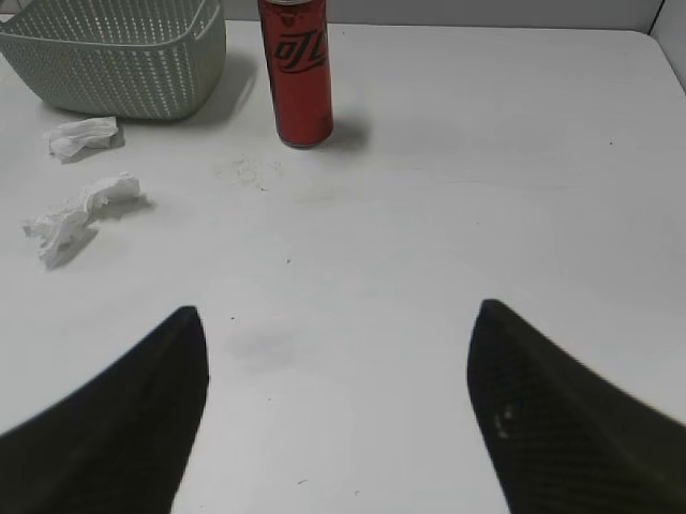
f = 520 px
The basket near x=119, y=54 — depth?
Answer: 47.4 centimetres
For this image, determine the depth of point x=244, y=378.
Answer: 36.4 centimetres
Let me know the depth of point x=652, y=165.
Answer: 47.9 centimetres
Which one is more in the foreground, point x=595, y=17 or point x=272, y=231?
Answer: Point x=272, y=231
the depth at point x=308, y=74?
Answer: 46.8 centimetres
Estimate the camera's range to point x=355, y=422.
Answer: 34.1 centimetres
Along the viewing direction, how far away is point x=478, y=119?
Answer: 53.6 centimetres
